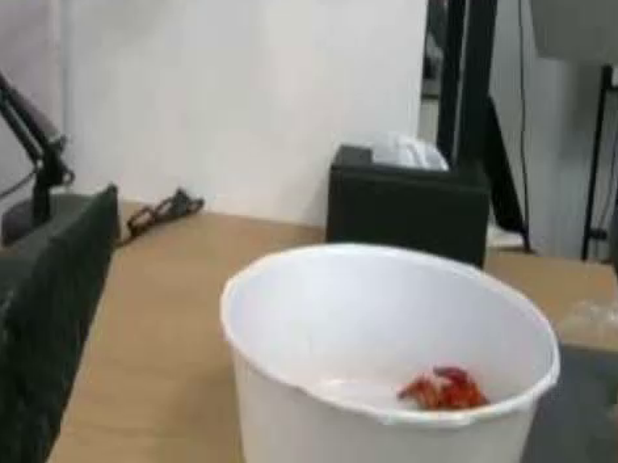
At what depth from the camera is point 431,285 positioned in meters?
0.541

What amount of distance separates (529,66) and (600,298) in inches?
85.78

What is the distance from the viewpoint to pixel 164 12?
0.930 metres

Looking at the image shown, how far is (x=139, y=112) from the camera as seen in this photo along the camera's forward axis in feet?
3.166

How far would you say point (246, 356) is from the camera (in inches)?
15.74

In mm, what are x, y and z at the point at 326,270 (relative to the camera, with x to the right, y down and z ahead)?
(15, 24, 545)

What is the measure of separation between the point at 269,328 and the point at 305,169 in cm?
44.7

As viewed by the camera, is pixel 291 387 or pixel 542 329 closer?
pixel 291 387

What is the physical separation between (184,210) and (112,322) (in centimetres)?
29.3

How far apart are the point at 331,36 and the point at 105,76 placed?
349 millimetres

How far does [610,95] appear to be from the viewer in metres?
2.669

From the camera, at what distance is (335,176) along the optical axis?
79.9cm

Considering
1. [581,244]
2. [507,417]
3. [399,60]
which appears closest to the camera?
[507,417]

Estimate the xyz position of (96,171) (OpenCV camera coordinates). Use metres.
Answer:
(-0.333, -0.073, 0.996)

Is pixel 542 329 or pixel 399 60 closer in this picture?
pixel 542 329

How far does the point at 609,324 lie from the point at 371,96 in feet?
1.264

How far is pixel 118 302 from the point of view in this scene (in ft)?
2.278

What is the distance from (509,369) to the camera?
480mm

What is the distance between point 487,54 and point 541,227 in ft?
6.771

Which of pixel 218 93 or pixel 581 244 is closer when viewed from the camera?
pixel 218 93

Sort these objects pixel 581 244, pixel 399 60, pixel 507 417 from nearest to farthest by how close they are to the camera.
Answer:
pixel 507 417, pixel 399 60, pixel 581 244

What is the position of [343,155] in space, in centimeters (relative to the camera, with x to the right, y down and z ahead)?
(4.7, -8.0, 86.9)

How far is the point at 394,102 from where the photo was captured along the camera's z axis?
2.943 feet
